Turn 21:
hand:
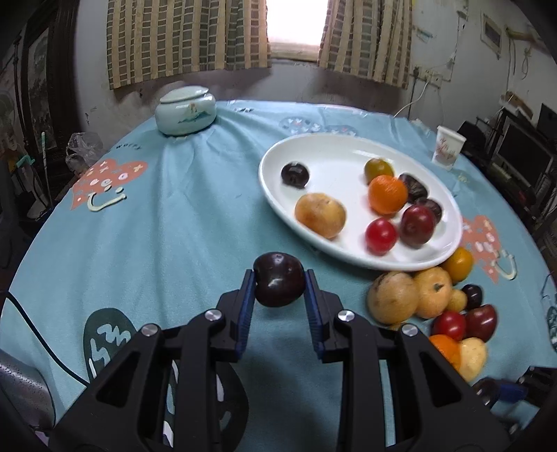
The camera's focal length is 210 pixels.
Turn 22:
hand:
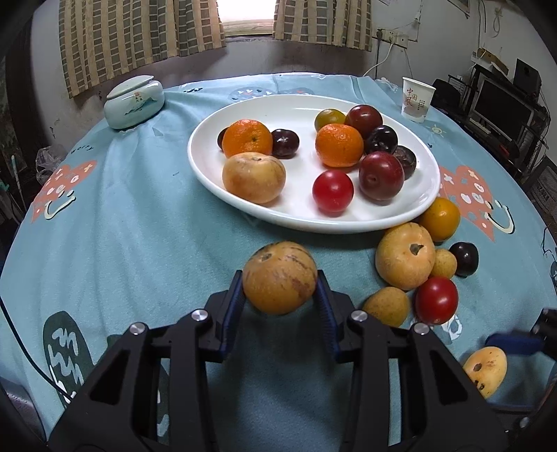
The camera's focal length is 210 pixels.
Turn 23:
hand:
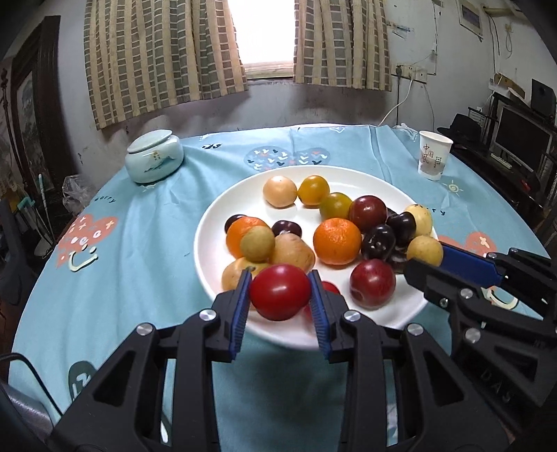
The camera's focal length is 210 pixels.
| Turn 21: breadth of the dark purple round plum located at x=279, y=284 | 2.7cm |
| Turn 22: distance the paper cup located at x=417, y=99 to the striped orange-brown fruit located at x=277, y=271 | 41.9cm |
